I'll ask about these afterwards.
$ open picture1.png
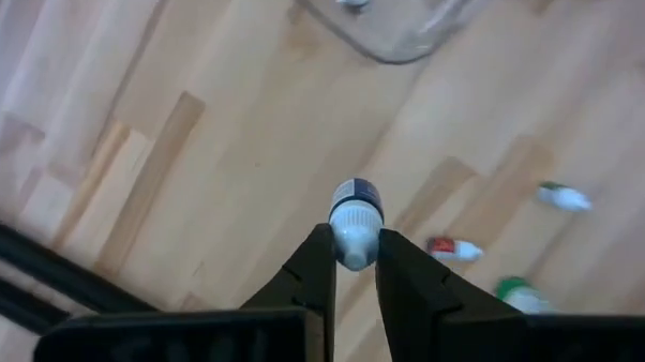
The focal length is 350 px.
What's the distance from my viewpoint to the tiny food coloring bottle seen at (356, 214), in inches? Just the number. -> 4.1
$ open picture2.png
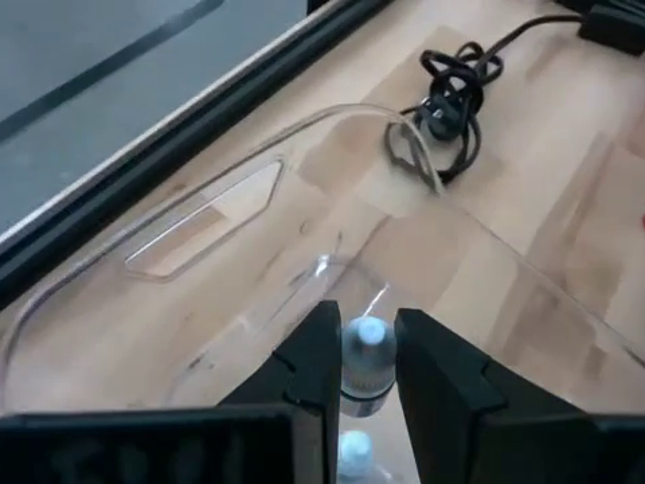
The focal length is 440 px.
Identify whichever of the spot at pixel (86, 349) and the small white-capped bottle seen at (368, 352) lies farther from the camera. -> spot at pixel (86, 349)
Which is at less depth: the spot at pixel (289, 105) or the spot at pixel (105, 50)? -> spot at pixel (289, 105)
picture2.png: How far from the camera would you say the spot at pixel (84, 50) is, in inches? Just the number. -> 58.6
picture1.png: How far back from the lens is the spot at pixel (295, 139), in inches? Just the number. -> 11.9
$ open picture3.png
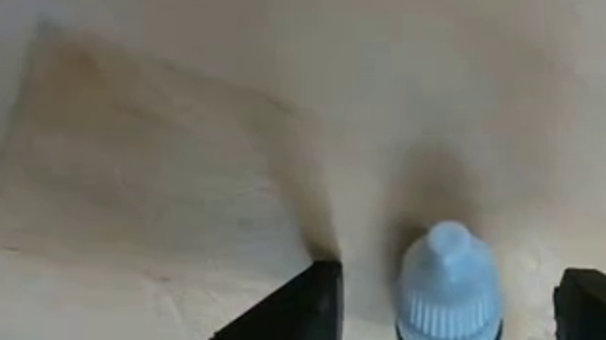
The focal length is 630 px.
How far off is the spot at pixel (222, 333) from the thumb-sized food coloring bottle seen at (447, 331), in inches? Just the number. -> 1.6
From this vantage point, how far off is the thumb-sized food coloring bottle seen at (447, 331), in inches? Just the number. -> 3.9
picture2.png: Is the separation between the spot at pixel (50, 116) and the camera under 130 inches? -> yep
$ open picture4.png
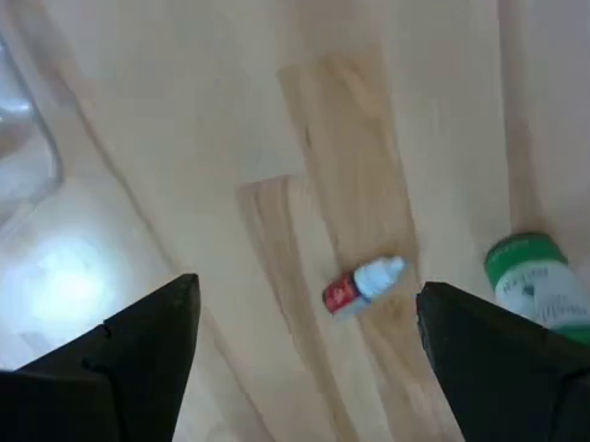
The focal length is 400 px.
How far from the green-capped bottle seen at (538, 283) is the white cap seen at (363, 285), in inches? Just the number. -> 3.0
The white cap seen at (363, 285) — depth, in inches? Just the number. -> 8.1
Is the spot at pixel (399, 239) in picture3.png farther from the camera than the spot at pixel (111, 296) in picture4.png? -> nope
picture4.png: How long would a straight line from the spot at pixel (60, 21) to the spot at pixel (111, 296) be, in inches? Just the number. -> 6.5
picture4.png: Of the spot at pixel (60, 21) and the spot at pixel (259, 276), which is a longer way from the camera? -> spot at pixel (259, 276)
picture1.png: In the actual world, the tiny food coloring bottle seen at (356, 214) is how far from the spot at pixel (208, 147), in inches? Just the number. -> 9.2
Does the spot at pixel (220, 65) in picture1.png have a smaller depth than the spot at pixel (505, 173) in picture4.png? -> nope
